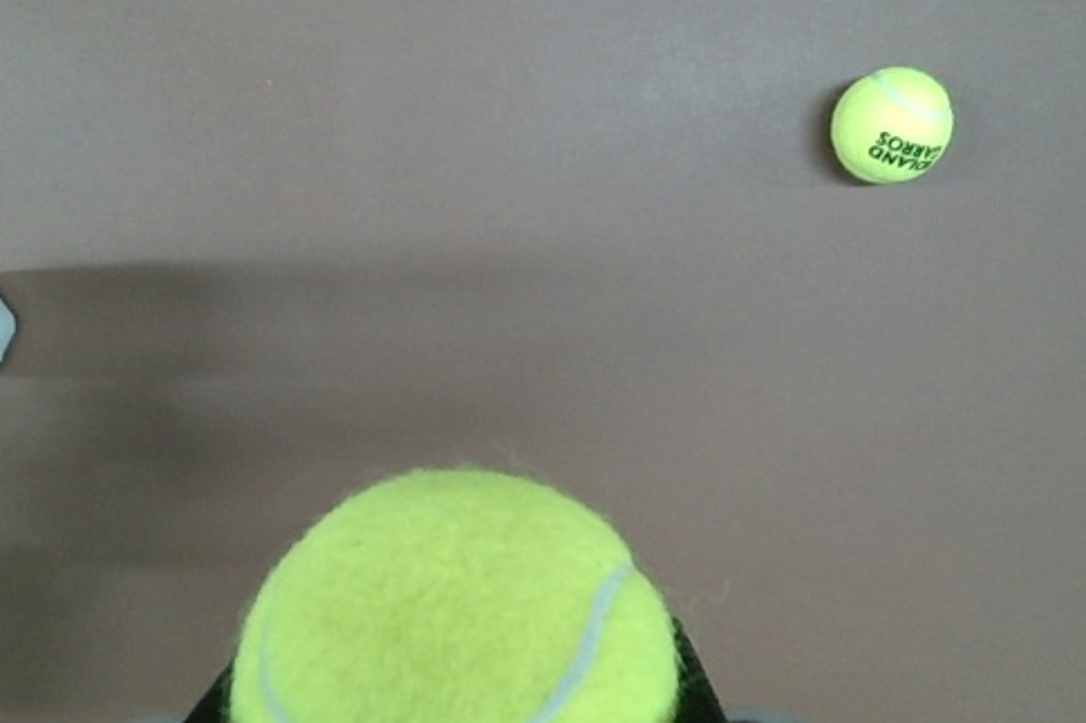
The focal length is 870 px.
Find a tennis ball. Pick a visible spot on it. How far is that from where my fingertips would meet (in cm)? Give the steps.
Where the fingertips would meet: at (469, 652), depth ≈ 16.4 cm
Tennis ball: at (460, 670), depth ≈ 10.7 cm
Ahead = object depth − fingertip depth = 10.7 − 16.4 = -5.7 cm
Right of the fingertips ≈ 0.3 cm
Down from the fingertips ≈ -1.9 cm
Total distance = √(ahead² + right² + down²) = √((-5.7)² + 0.3² + (-1.9)²) = 6.0 cm
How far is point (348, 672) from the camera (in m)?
0.108
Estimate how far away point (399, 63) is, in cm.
55.9
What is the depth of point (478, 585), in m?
0.114
